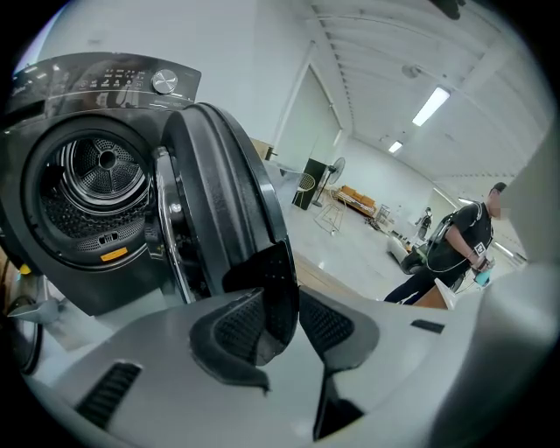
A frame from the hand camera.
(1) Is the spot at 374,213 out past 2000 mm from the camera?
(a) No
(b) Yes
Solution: (b) Yes
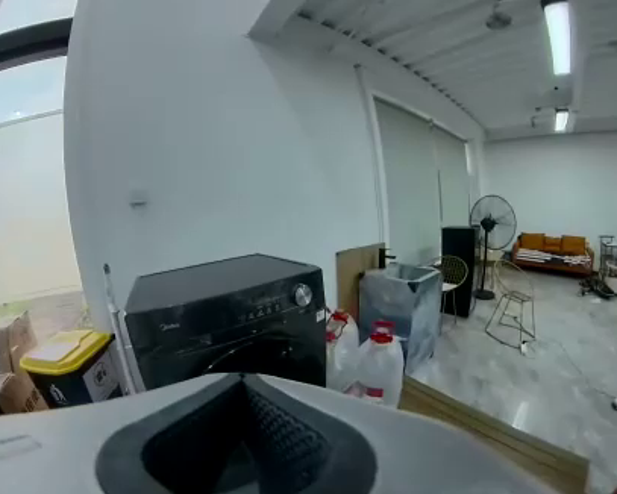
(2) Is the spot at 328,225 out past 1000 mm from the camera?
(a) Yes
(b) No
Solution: (a) Yes
